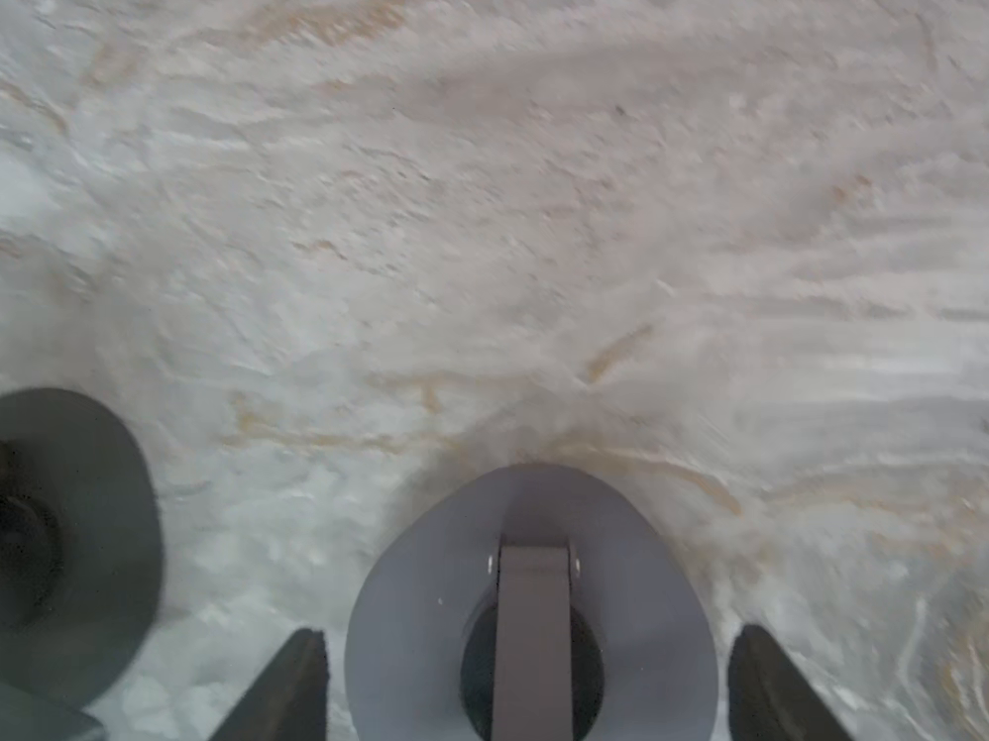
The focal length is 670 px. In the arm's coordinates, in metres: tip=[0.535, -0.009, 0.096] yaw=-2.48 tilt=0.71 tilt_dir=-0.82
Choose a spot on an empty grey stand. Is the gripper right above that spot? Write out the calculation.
Empty grey stand: at (422, 630)
Where the gripper would land: (535, 589)
Gap right in the picture ≈ -0.027 m
Gap up in the picture ≈ -0.012 m
Picture right, in the arm's axes = (cos(yaw), sin(yaw)) = (cos(-2.48), sin(-2.48)) = (-0.789, -0.614)
Picture up, in the arm's axes = (-sin(yaw), cos(yaw)) = (0.614, -0.789)
Move = gap right × picture right + gap up × picture up = -0.027 × (-0.789, -0.614) + (-0.012) × (0.614, -0.789) = (0.014, 0.026) m
Goal = tip + move = (0.535, -0.009) + (0.014, 0.026) = (0.549, 0.017) m
Distance to move = √(0.014² + 0.026²) = 0.030 m
Lined up (within 0.02 m)? 0.030 ≥ 0.02, so no
